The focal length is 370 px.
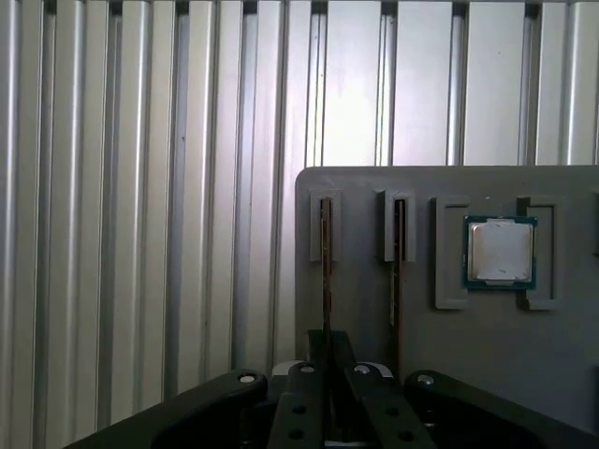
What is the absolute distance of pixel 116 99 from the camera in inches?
8.41

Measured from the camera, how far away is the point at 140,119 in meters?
0.212

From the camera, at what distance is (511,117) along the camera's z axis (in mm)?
201

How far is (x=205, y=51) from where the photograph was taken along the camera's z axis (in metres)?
0.210

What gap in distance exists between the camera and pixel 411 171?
19.9 centimetres

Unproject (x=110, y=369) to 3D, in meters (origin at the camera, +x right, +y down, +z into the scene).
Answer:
(-0.111, 0.083, 0.215)

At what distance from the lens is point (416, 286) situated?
0.651 feet

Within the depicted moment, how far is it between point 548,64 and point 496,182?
73 millimetres

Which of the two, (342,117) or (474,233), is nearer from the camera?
(474,233)

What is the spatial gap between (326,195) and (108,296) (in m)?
0.140

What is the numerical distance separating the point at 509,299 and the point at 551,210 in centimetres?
5.1

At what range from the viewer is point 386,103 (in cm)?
20.4

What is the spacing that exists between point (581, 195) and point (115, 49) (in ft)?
0.892

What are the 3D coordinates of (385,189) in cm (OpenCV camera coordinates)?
(4.6, -2.1, 19.8)

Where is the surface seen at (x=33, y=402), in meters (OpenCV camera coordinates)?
(-0.159, 0.104, 0.217)

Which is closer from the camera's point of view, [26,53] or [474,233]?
[474,233]

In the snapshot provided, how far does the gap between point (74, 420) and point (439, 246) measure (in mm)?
231

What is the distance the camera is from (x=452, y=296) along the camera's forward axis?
0.190 metres

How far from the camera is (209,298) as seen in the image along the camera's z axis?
0.692 feet

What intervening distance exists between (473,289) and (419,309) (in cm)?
3.0
